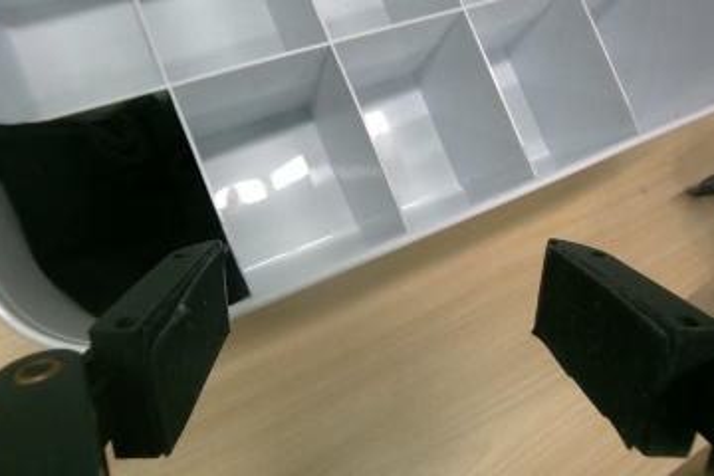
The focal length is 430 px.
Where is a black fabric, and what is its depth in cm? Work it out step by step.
Pixel: (100, 177)
Opposite edges: (24, 227), (184, 138)
Size in the image = √((184 - 24)² + (227 - 138)²) = 183 px
Actual size ≈ 5.6 cm
Depth = focal length × actual size / size in the image = 430 × 5.6 / 183 = 13.2 cm
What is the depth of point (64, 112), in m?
0.19
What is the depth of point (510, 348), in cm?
22.9
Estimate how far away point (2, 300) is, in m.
0.11
